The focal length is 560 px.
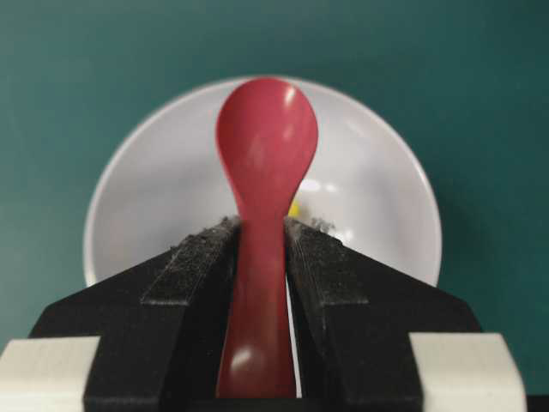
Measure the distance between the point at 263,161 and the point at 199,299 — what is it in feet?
0.247

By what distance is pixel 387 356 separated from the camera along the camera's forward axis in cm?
7.7

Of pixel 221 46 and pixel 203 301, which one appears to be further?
pixel 221 46

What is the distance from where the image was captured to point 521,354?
0.284 m

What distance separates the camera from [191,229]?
11.55 inches

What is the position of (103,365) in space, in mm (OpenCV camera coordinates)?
(-23, 21, 77)

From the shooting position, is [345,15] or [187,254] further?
[345,15]

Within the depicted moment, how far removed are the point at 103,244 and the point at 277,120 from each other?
114mm

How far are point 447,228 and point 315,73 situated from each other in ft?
0.424

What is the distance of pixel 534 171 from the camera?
0.323 m

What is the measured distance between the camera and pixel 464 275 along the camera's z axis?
30.2cm

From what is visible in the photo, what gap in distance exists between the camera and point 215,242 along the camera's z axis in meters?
0.129

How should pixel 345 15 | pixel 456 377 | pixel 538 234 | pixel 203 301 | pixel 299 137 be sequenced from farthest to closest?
pixel 345 15 > pixel 538 234 > pixel 299 137 > pixel 203 301 > pixel 456 377

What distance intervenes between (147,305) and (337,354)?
0.031 meters

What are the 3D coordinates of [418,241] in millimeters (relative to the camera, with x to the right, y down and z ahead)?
(66, 12, 251)

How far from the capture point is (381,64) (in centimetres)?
35.8

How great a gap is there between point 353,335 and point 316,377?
26 millimetres

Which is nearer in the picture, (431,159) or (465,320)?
(465,320)

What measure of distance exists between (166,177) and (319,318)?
0.663ft

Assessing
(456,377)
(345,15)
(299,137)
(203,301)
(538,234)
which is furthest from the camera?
(345,15)

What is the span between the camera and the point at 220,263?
120mm

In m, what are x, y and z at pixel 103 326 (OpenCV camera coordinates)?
(-0.024, 0.016, 0.080)

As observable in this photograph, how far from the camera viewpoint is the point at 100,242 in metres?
0.247
